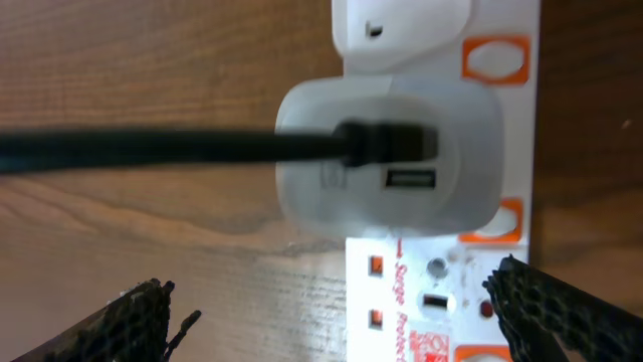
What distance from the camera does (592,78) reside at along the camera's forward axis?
11.8cm

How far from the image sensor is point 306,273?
0.17 m

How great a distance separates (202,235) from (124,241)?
7.1cm

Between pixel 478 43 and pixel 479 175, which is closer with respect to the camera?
pixel 479 175

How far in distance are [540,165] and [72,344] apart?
0.15 meters

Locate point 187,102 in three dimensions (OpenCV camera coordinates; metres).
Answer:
(-0.077, -0.045, 0.191)

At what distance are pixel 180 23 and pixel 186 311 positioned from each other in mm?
176

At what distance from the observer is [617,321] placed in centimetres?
6.3

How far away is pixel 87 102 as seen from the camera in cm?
22.6

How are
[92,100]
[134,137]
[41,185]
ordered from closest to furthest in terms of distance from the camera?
[134,137], [92,100], [41,185]

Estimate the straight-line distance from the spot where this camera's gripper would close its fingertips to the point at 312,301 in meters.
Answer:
0.08

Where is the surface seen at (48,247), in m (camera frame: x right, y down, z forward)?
(-0.219, 0.055, 0.261)

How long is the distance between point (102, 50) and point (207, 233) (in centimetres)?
14.3

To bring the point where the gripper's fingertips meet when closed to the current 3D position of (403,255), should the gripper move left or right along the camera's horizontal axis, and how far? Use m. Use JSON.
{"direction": "right", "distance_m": 0.033}

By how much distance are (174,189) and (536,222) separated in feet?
0.63

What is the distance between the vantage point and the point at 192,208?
0.648 ft

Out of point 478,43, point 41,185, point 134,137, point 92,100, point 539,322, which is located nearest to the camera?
point 134,137

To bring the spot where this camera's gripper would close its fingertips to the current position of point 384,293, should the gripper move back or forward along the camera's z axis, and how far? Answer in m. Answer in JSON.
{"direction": "forward", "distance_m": 0.034}

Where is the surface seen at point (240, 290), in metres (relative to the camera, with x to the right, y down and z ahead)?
(-0.045, 0.064, 0.189)

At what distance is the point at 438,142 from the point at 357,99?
1.01 inches

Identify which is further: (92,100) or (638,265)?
(92,100)

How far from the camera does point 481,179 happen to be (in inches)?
3.29

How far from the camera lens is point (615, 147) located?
4.60 inches

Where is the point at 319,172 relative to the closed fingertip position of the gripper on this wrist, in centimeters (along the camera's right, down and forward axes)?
(0.1, -3.7, 0.5)

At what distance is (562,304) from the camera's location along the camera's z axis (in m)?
0.07

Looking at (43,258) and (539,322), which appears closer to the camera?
(539,322)

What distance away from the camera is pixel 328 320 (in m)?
0.17
